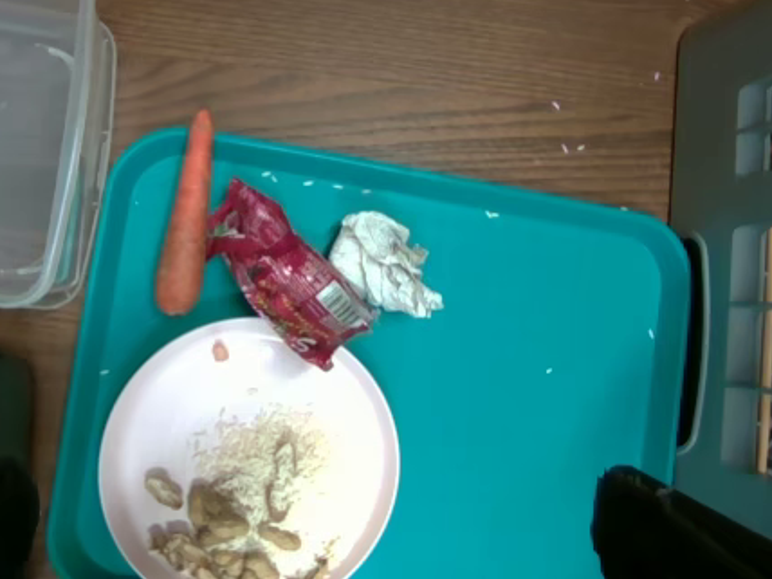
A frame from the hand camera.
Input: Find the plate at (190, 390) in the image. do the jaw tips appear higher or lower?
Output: Lower
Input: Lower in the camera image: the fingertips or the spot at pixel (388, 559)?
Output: The spot at pixel (388, 559)
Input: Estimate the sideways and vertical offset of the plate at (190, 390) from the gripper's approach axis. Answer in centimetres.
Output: Left: 8.1 cm, down: 15.6 cm
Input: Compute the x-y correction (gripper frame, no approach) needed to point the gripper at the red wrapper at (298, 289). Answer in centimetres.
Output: Left: 1.1 cm, down: 9.8 cm
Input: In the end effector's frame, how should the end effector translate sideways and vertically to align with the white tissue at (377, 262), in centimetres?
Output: Right: 3.8 cm, down: 7.7 cm
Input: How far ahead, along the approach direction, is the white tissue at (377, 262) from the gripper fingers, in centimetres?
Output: 26.1 cm
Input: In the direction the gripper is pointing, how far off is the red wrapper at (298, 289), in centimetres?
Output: 26.5 cm
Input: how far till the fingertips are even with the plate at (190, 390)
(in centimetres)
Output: 23.5 cm
